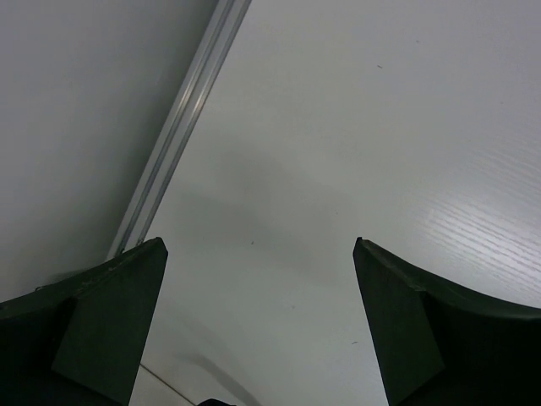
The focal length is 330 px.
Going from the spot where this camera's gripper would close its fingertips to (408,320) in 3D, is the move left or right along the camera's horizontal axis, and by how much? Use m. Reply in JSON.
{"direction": "right", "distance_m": 0.044}

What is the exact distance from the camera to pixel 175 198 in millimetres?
338

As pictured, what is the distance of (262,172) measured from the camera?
313 mm

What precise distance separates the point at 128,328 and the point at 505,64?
0.32m

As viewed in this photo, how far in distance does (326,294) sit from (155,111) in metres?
0.31

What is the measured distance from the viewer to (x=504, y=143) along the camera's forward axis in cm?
25.9

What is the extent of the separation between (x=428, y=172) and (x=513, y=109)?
78 mm

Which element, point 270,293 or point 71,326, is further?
point 270,293

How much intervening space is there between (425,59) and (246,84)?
6.28 inches

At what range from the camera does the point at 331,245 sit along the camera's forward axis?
0.967 feet

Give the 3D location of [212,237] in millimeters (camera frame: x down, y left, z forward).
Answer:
(33, 60, 326)

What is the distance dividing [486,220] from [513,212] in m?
0.02

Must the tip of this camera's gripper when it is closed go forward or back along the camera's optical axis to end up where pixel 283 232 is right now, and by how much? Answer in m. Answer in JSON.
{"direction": "forward", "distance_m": 0.157}

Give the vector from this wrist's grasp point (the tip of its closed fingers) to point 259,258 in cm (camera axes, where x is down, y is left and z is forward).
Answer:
(3.3, 0.7, 16.4)

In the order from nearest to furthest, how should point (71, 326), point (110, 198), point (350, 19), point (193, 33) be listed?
point (71, 326)
point (350, 19)
point (193, 33)
point (110, 198)

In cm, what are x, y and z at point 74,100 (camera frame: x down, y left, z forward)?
(-10.0, 19.2, 31.7)

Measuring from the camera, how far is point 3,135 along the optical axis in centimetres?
27.7

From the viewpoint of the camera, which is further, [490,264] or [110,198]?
[110,198]

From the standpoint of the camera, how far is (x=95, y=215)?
1.375ft

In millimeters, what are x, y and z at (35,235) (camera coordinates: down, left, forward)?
(35, 258, 354)

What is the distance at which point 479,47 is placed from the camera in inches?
10.39

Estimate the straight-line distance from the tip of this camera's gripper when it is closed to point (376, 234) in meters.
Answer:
0.17

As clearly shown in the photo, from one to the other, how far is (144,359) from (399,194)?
0.997 feet

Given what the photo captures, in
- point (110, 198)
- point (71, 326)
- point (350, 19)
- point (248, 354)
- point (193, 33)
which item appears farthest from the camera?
point (110, 198)

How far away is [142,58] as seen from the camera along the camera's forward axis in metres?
0.36

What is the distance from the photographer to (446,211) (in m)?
0.27
